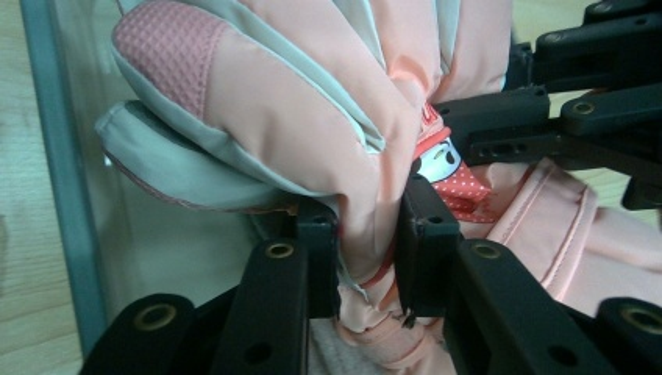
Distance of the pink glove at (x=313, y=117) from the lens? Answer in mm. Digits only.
66
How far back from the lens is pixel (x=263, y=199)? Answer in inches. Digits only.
3.2
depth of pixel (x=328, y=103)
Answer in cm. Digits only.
6.8
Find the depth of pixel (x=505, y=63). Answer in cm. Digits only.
9.8
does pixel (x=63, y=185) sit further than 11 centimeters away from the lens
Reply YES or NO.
NO
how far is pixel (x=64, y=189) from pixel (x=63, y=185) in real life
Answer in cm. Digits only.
0.1
